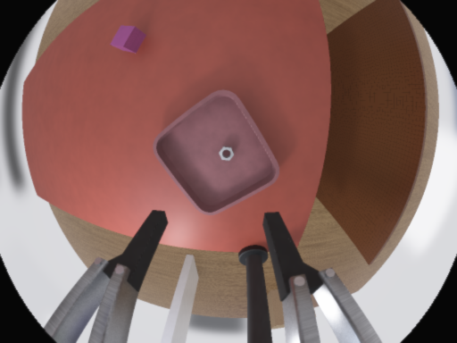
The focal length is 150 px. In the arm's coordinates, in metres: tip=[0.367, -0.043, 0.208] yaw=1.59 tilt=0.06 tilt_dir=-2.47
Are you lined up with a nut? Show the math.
Nut: at (223, 155)
Where the gripper would land: (228, 148)
Error right in the picture ≈ -0.008 m
Error up in the picture ≈ -0.013 m
Picture right, in the arm's axes = (cos(yaw), sin(yaw)) = (cos(1.59), sin(1.59)) = (-0.019, 1.000)
Picture up, in the arm's axes = (-sin(yaw), cos(yaw)) = (-1.000, -0.019)
Move = error right · picture right + error up · picture up = -0.008 · (-0.019, 1.000) + (-0.013) · (-1.000, -0.019) = (0.013, -0.008) m
Target = tip + move = (0.367, -0.043) + (0.013, -0.008) = (0.380, -0.051) m
Length of the move = √(0.013² + (-0.008)²) = 0.015 m
Lined up (within 0.02 m)? 0.015 < 0.02, so yes
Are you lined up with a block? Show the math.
Block: at (128, 38)
Where the gripper would land: (228, 148)
Error right in the picture ≈ -0.205 m
Error up in the picture ≈ 0.262 m
Picture right, in the arm's axes = (cos(yaw), sin(yaw)) = (cos(1.59), sin(1.59)) = (-0.019, 1.000)
Picture up, in the arm's axes = (-sin(yaw), cos(yaw)) = (-1.000, -0.019)
Move = error right · picture right + error up · picture up = -0.205 · (-0.019, 1.000) + 0.262 · (-1.000, -0.019) = (-0.258, -0.210) m
Target = tip + move = (0.367, -0.043) + (-0.258, -0.210) = (0.109, -0.253) m
Length of the move = √((-0.258)² + (-0.210)²) = 0.333 m
Lined up (within 0.02 m)? 0.333 ≥ 0.02, so no
